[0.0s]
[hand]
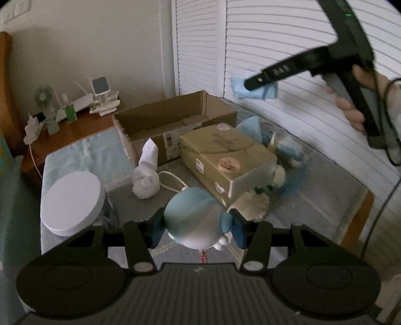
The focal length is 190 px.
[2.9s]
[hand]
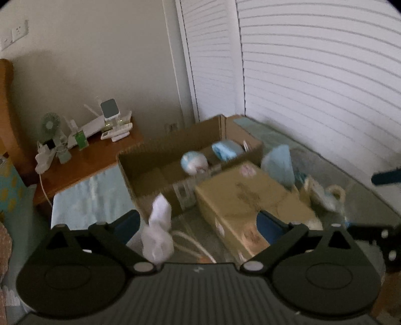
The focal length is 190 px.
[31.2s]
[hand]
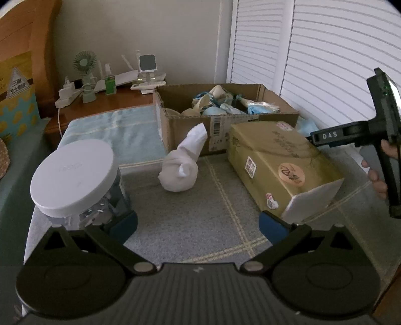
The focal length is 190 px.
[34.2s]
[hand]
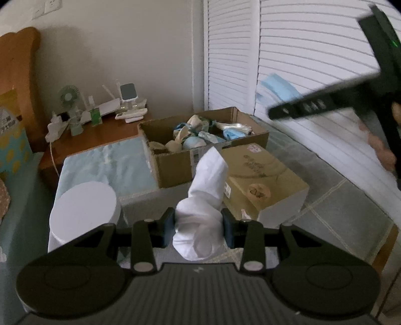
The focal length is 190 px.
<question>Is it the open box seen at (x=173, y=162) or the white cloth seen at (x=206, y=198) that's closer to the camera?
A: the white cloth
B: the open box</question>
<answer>A</answer>
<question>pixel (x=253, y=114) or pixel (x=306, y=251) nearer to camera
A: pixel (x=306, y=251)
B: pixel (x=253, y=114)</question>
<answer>A</answer>
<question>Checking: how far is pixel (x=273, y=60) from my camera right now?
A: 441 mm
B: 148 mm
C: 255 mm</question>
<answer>A</answer>
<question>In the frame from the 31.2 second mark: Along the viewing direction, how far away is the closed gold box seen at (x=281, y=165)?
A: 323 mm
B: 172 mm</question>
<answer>B</answer>
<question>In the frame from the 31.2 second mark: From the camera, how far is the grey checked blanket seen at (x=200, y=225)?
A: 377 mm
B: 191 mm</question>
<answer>B</answer>
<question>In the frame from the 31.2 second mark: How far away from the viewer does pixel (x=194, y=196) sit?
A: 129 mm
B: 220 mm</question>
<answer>B</answer>
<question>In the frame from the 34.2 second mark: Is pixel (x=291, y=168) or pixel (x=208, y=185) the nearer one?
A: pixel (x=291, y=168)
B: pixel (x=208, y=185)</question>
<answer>B</answer>
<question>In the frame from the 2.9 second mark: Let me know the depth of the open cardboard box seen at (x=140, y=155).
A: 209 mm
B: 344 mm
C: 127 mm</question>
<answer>B</answer>
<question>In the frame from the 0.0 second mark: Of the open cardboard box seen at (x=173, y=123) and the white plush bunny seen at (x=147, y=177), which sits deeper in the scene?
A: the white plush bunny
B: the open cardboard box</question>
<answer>B</answer>
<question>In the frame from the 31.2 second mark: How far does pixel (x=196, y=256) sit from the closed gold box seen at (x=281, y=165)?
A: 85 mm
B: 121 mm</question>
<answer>B</answer>
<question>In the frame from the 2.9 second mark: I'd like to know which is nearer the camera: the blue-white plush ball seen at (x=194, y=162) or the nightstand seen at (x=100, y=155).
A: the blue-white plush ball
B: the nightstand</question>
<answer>A</answer>
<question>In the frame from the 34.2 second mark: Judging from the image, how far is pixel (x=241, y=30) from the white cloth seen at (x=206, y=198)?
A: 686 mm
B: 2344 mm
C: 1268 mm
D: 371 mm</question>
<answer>A</answer>
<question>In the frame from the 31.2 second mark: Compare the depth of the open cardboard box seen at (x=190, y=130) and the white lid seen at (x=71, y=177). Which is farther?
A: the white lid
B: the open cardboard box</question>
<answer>B</answer>
